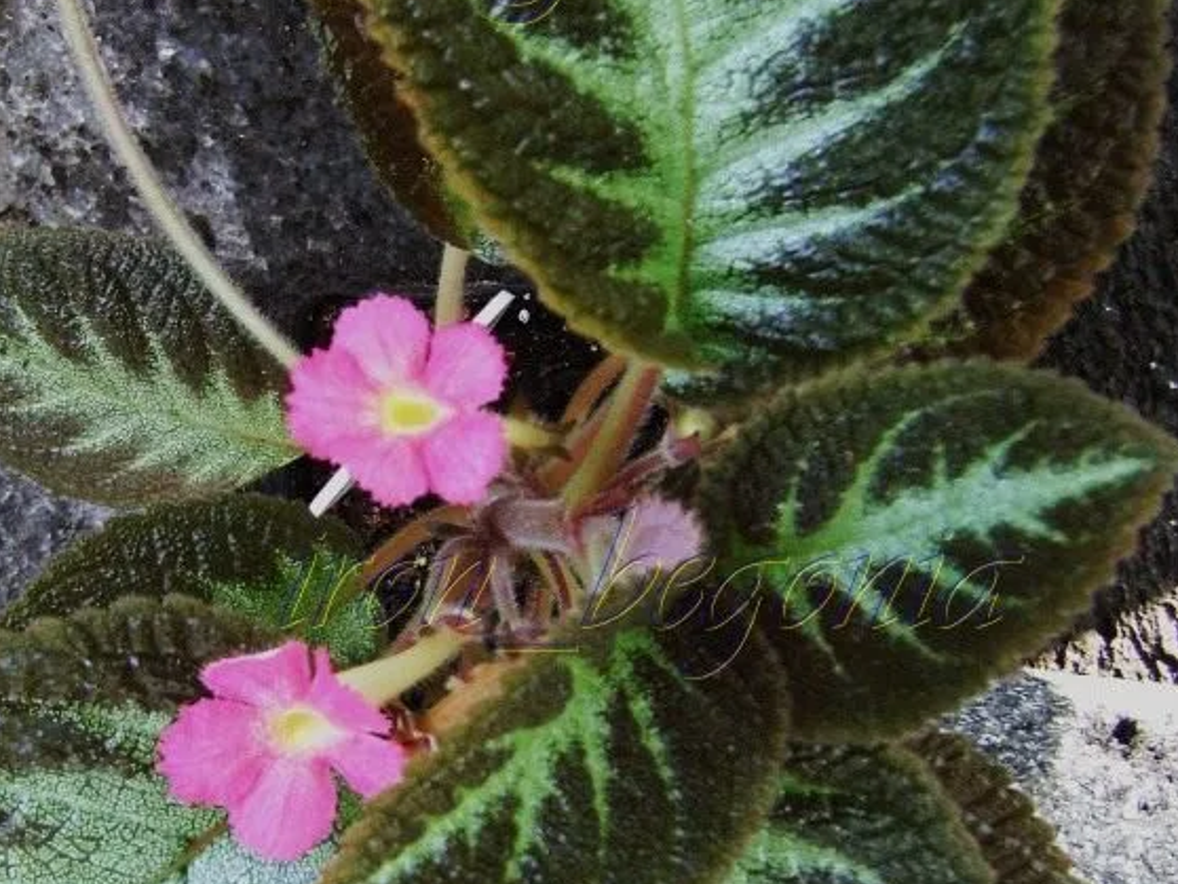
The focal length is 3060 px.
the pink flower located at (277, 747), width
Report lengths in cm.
2.7 centimetres
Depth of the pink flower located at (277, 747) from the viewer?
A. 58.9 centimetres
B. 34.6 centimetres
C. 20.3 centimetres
B
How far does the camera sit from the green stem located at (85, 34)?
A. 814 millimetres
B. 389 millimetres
B
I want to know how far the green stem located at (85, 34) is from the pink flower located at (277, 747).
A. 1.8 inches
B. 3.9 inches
B
